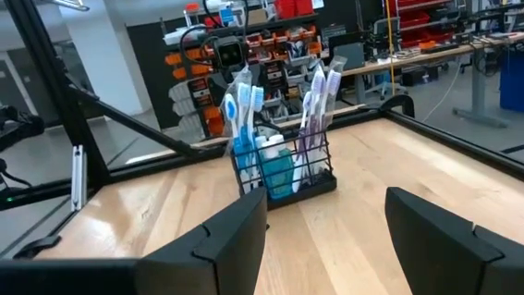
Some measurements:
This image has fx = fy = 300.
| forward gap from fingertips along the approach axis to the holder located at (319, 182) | 0.336 meters. |
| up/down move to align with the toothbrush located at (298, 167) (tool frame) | 0.137 meters down. |
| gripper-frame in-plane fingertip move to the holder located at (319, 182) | 0.024 meters right; 0.168 meters down. |
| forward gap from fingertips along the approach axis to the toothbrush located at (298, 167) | 0.326 meters. |
